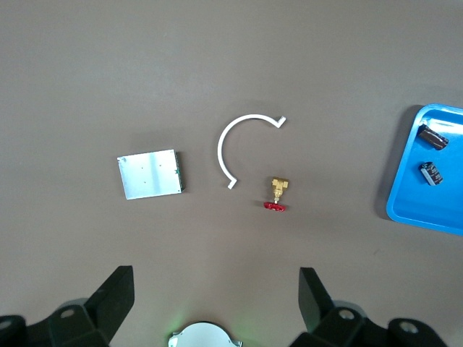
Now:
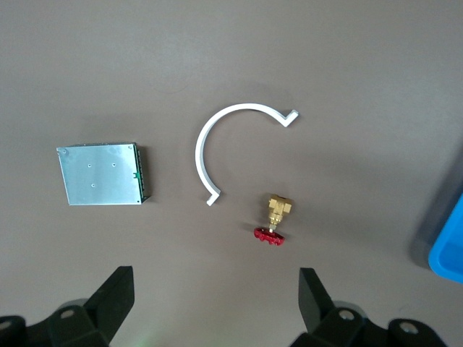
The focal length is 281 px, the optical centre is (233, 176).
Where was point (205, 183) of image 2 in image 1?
[226, 174]
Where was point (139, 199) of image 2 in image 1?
[180, 188]
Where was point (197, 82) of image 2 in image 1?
[214, 103]
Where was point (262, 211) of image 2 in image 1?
[268, 190]
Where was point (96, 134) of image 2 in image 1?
[143, 146]
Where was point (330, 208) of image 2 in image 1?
[315, 183]
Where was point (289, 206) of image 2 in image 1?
[286, 183]
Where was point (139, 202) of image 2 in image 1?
[179, 191]
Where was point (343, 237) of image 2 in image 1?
[327, 203]
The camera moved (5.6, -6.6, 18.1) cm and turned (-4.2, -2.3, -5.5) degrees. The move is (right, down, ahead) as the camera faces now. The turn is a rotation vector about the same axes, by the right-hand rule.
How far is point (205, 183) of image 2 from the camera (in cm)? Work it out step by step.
Match in image 1: (226, 174)
Lens distortion: small
Corrected for the turn = (226, 174) rotated by (4.2, 2.3, 5.5) degrees = (238, 153)
Parallax in x = 238 − 205 = 33 px
Pixels from centre = 238 − 233 = 5 px
Depth = (focal length × move right − pixels from centre × move ahead) ÷ parallax = (281 × 5.6 − 5 × 18.1) ÷ 33 = (1573.6 − 90.5) ÷ 33 = 1483.1 ÷ 33 = 44.9 cm
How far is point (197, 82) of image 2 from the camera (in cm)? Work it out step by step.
Match in image 1: (214, 103)
Lens distortion: small
Corrected for the turn = (214, 103) rotated by (4.2, 2.3, 5.5) degrees = (233, 80)
Parallax in x = 233 − 197 = 36 px
Pixels from centre = 233 − 233 = 0 px
Depth = (focal length × move right − pixels from centre × move ahead) ÷ parallax = (281 × 5.6 − 0 × 18.1) ÷ 36 = (1573.6 − 0) ÷ 36 = 1573.6 ÷ 36 = 43.7 cm
